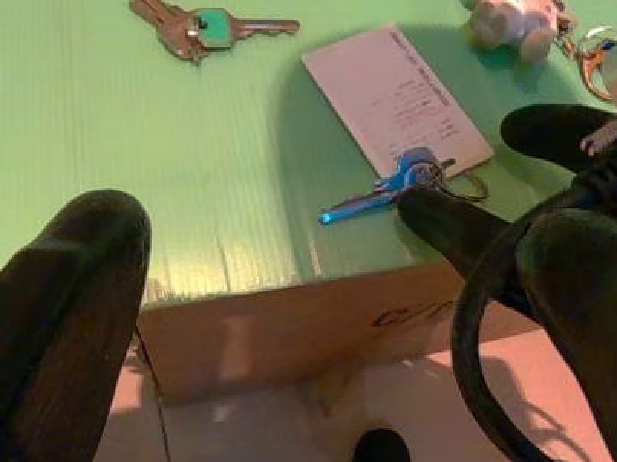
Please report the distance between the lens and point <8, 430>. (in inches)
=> Approximately 2.3 inches.
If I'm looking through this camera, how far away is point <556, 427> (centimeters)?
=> 77.0 centimeters from the camera.
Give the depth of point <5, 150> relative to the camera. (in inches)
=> I'd say 8.8 inches.
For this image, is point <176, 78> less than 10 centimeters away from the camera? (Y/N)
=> N
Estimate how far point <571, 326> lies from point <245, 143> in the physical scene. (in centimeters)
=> I get 16.6 centimeters.
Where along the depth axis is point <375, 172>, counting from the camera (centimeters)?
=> Approximately 24.0 centimeters.
